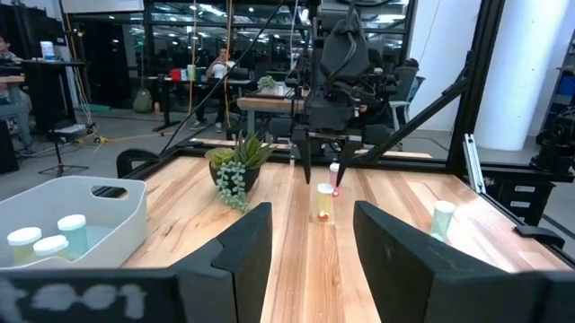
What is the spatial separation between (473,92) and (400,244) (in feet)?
2.422

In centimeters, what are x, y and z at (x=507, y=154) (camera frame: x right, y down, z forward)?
(257.5, -11.6, 341.0)

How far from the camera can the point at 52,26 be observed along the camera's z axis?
327.8cm

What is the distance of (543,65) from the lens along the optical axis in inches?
127.95

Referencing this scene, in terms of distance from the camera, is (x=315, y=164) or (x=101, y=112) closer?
(x=315, y=164)

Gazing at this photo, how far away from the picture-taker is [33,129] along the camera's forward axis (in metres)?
3.215

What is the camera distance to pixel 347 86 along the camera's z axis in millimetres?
395

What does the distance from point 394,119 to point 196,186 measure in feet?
7.518

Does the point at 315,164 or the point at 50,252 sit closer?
the point at 50,252

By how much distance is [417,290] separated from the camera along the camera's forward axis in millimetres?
63

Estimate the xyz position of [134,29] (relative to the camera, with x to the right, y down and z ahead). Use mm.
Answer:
(-2084, -1817, 3862)

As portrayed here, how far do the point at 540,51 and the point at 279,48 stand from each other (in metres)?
2.964

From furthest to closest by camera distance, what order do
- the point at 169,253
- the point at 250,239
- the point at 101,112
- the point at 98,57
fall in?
the point at 101,112, the point at 98,57, the point at 169,253, the point at 250,239

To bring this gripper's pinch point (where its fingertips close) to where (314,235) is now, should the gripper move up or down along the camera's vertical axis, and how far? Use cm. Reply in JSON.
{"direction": "down", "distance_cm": 9.0}

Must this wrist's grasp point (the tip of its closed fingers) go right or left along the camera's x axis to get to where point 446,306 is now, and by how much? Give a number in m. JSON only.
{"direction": "right", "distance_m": 0.019}

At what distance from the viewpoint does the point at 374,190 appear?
2.038 feet

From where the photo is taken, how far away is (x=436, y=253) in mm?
66

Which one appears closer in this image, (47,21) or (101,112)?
(47,21)

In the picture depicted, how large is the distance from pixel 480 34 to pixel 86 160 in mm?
3291

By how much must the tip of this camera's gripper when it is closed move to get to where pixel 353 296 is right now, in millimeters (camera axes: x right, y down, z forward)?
(63, 132, 221)

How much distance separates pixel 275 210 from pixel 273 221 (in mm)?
41

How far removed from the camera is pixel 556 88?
352.3 centimetres

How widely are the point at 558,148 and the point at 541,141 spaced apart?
0.046 m

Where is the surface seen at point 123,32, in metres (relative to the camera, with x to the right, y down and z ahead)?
(-2.236, -1.775, 3.874)

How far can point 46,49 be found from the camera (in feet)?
10.433

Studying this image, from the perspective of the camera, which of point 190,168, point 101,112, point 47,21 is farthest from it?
point 101,112

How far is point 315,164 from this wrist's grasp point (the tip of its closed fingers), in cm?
65.3
